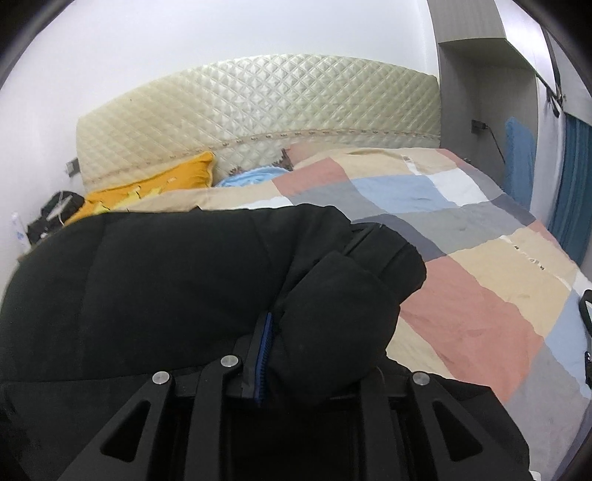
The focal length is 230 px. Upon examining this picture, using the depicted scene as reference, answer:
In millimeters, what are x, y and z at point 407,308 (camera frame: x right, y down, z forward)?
(139, 62, 245)

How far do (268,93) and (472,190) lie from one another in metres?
0.783

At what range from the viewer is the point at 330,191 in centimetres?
52.8

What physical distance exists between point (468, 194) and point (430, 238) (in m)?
0.336

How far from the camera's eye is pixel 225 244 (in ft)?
0.379

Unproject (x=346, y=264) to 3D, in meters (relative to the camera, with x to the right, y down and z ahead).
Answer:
(0.022, 0.003, 0.092)

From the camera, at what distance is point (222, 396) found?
0.061m

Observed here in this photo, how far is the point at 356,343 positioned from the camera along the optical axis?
0.244 ft

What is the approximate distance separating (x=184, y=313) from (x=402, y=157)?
719mm

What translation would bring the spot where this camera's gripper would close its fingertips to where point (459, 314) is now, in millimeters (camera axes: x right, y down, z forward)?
(209, 37, 92)

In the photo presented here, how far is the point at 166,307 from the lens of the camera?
0.095 meters

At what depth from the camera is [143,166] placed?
0.726 m

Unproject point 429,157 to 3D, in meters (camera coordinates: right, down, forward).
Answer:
(0.461, -0.336, 0.614)

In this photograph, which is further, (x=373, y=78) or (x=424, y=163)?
(x=373, y=78)

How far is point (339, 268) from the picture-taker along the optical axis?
92 millimetres

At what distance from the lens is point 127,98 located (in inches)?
22.30

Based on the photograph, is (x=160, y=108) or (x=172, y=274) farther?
(x=160, y=108)

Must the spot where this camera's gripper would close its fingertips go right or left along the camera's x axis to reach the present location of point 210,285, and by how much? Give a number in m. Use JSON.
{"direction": "left", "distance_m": 0.039}

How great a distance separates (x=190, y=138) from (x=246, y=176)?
0.304 metres

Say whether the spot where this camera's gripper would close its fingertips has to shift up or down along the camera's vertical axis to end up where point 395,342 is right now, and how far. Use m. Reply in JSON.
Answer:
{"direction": "down", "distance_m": 0.054}

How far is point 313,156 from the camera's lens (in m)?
0.662

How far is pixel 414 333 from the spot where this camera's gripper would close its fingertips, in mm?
164

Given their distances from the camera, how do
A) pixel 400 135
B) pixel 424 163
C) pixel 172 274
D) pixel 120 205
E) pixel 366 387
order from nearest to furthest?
pixel 366 387
pixel 172 274
pixel 120 205
pixel 424 163
pixel 400 135

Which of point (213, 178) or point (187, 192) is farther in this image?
point (213, 178)

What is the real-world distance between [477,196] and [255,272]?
0.732 meters

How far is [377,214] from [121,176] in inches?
38.40

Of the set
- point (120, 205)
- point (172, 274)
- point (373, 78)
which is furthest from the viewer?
point (373, 78)
